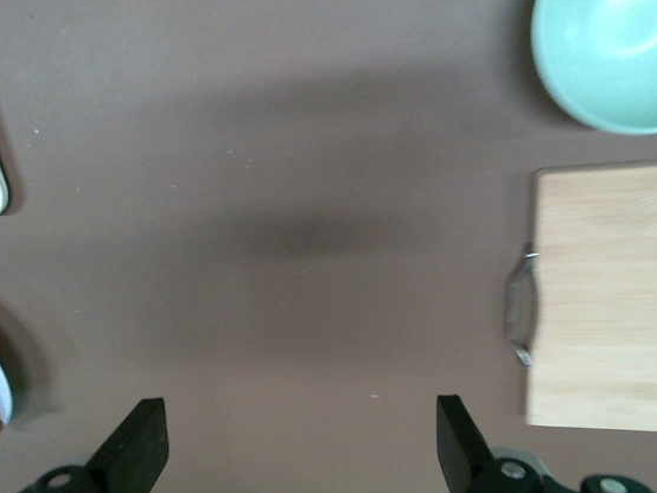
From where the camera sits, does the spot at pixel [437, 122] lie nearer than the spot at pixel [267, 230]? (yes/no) yes
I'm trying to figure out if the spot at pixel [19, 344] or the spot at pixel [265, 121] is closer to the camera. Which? spot at pixel [265, 121]
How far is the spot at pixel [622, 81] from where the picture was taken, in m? 0.288
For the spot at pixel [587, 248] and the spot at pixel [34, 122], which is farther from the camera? spot at pixel [34, 122]
